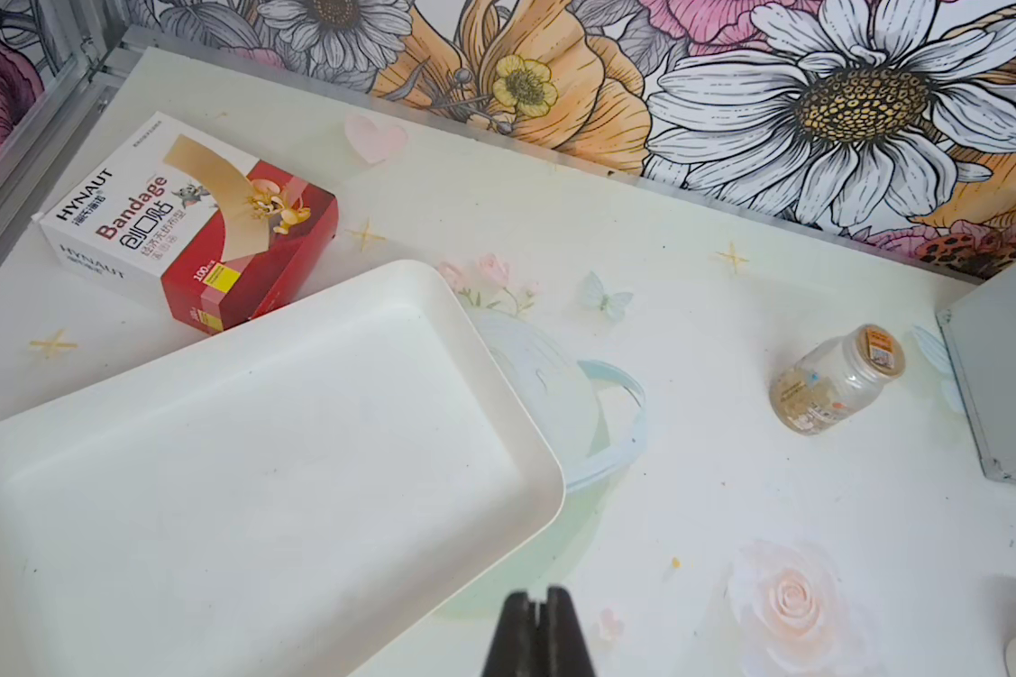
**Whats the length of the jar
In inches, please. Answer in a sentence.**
It measures roughly 4.0 in.

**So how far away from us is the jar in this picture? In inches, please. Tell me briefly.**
17.1 in.

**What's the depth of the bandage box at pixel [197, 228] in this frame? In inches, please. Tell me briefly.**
Depth: 14.8 in.

